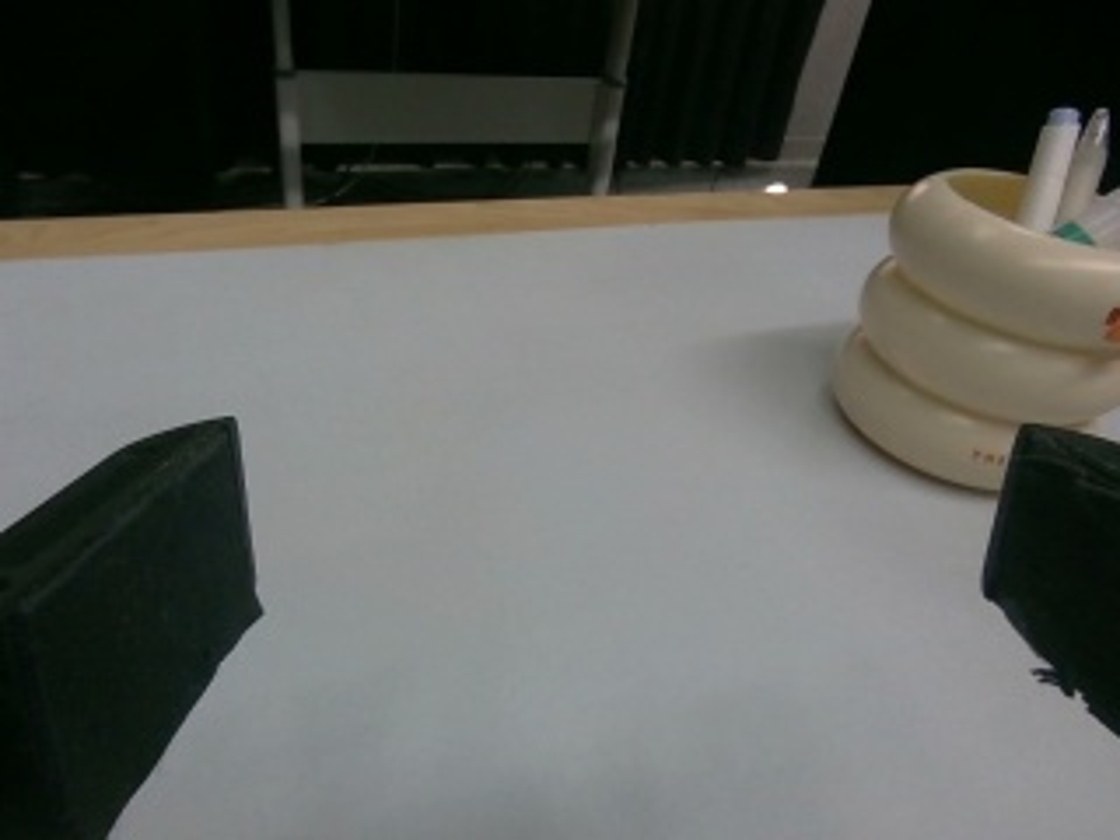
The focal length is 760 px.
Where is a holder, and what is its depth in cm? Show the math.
Position in the image: (1016, 323)
Opposite edges: (955, 480), (1052, 236)
Apparent span = sqrt((1052 - 955)^2 + (480 - 236)^2) = 263 px
Physical span: about 9.2 cm
Distance from the camera = focal length * physical span / apparent span = 760 * 9.2 / 263 = 26.6 cm
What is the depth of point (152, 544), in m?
0.070
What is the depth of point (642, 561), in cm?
24.4
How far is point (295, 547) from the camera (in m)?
0.231
